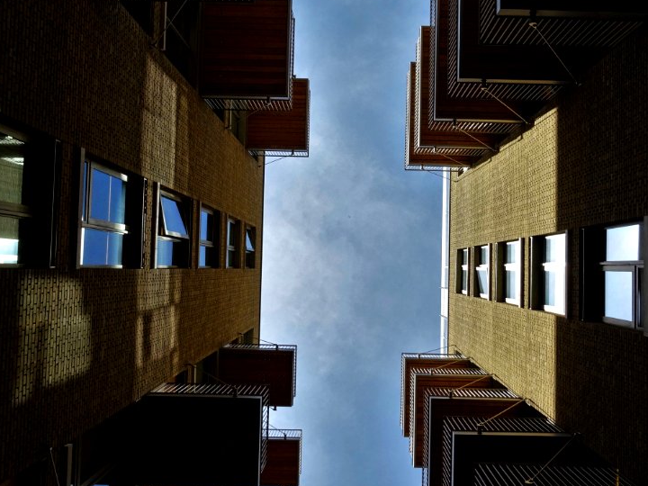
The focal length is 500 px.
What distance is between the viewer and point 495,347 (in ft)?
50.6

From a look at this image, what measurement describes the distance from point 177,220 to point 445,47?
955 centimetres

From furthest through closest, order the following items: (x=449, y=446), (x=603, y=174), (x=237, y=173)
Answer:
(x=237, y=173) → (x=449, y=446) → (x=603, y=174)

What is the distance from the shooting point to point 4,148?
6.65m

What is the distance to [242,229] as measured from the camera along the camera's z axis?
19399mm

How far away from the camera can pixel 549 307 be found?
12014 mm

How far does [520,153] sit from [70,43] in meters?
11.4

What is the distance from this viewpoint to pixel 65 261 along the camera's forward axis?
7.58 m

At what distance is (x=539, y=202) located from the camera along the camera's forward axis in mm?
12271

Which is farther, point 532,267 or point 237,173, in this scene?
point 237,173

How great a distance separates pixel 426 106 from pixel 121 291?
13097 millimetres

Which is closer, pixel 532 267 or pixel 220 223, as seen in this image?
pixel 532 267

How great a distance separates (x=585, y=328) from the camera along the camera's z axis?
9.72 metres

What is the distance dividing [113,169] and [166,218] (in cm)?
260

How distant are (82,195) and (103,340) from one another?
96.1 inches

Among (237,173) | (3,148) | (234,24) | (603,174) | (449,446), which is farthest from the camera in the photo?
(237,173)

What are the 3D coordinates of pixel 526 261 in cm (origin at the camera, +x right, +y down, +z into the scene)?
(527, 48, 1281)

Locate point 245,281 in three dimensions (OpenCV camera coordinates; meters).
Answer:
(-3.08, 1.51, 19.98)

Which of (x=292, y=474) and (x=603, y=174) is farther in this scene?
(x=292, y=474)

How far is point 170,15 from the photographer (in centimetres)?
1283

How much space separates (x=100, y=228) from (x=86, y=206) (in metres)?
0.60

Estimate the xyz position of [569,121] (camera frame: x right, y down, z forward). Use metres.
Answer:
(5.55, -2.74, 11.06)

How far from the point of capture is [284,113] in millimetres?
21924
